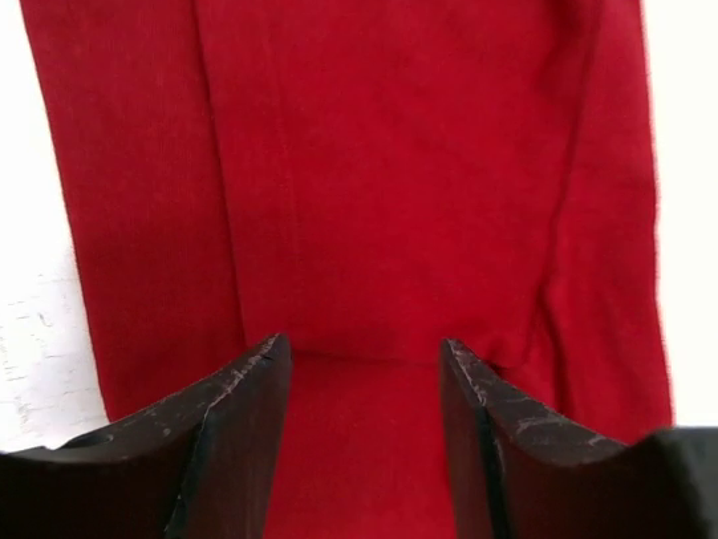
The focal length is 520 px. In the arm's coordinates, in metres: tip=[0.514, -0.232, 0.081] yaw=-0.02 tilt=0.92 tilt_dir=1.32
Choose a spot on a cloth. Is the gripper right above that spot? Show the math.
Cloth: pixel (405, 166)
Where the gripper would land: (328, 335)
Error right in the picture ≈ 0.031 m
Error up in the picture ≈ 0.066 m
Picture right, in the arm's axes = (cos(yaw), sin(yaw)) = (cos(-0.02), sin(-0.02)) = (1.000, -0.020)
Picture up, in the arm's axes = (-sin(yaw), cos(yaw)) = (0.020, 1.000)
Move = error right × picture right + error up × picture up = 0.031 × (1.000, -0.020) + 0.066 × (0.020, 1.000) = (0.032, 0.065) m
Goal = tip + move = (0.514, -0.232) + (0.032, 0.065) = (0.546, -0.167) m
Distance to move = √(0.032² + 0.065²) = 0.072 m
Lined up (within 0.02 m)? 0.072 ≥ 0.02, so no
